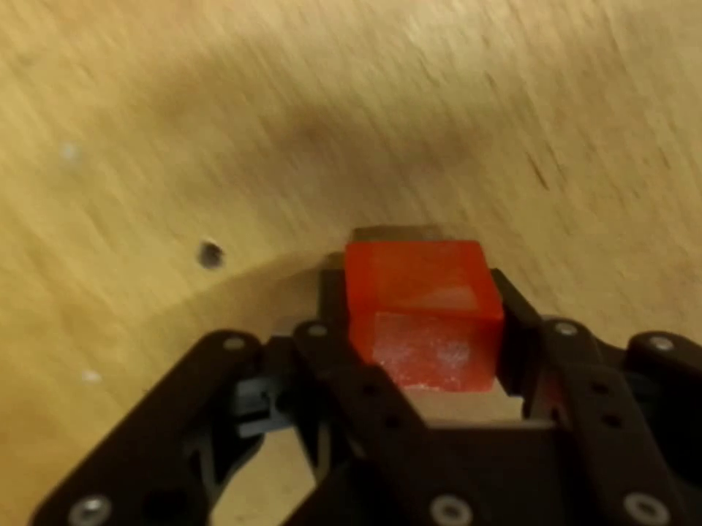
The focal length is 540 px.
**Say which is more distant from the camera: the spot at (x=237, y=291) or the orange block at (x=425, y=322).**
The spot at (x=237, y=291).

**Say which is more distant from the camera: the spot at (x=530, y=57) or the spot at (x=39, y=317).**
The spot at (x=39, y=317).

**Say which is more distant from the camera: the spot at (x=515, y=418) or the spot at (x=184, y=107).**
The spot at (x=515, y=418).

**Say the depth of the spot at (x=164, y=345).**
Roughly 20.2 cm.

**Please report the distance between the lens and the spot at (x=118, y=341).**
Roughly 20.2 cm.

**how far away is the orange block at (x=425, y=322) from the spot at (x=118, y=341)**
Roughly 12.6 cm.

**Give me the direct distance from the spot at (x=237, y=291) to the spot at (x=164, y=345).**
Roughly 3.7 cm.

